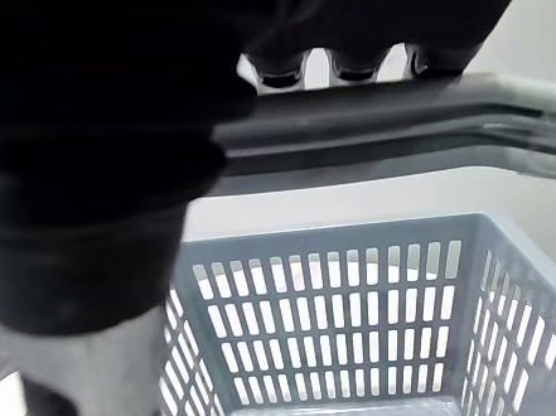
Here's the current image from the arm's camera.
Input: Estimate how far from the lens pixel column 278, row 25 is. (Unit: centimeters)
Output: Estimated at 6.5cm.
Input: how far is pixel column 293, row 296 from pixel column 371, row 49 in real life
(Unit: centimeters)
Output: About 27.2cm.
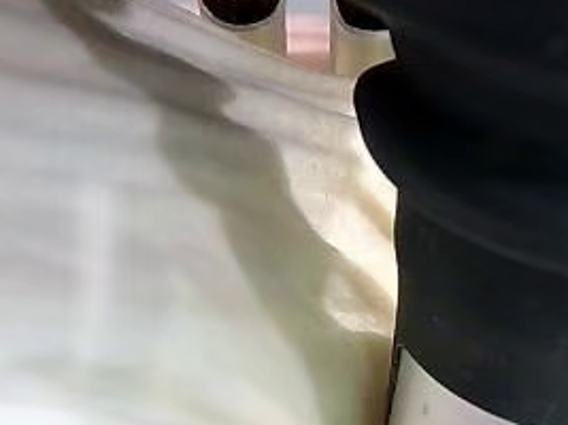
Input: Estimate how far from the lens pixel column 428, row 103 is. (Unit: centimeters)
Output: Estimated at 6.9cm.
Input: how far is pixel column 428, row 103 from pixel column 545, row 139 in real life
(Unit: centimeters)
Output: About 1.3cm.
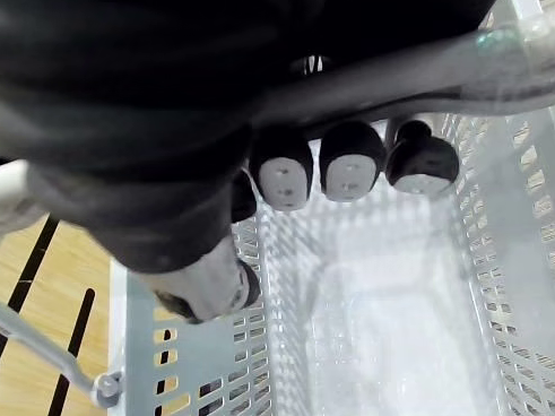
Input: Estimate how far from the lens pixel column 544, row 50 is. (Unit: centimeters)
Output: Estimated at 6.3cm.
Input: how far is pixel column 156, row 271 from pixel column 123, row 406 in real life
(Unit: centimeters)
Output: About 14.9cm.
